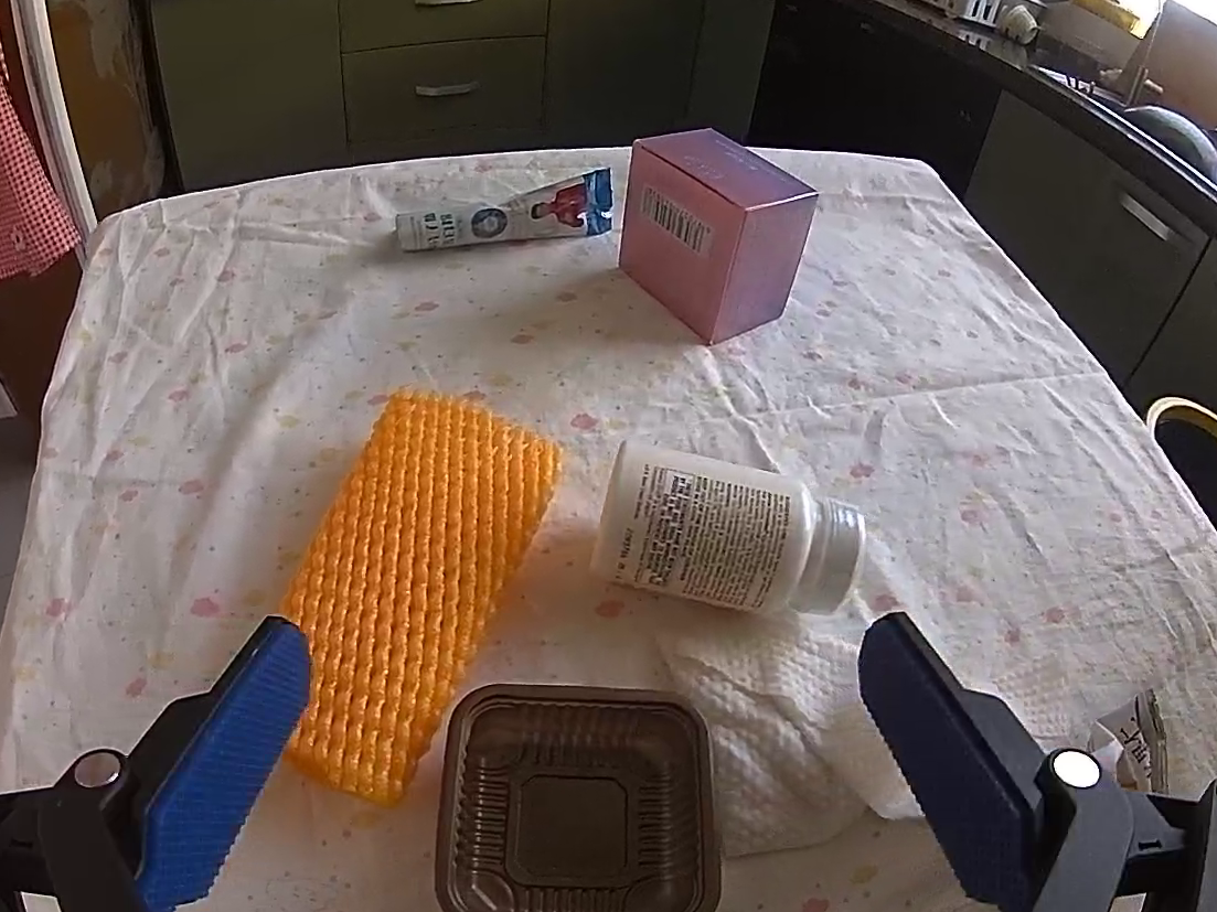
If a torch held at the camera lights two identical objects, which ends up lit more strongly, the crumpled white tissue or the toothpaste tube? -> the crumpled white tissue
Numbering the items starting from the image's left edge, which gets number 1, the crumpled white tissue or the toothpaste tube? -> the toothpaste tube
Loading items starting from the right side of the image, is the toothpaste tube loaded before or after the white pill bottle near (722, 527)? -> after
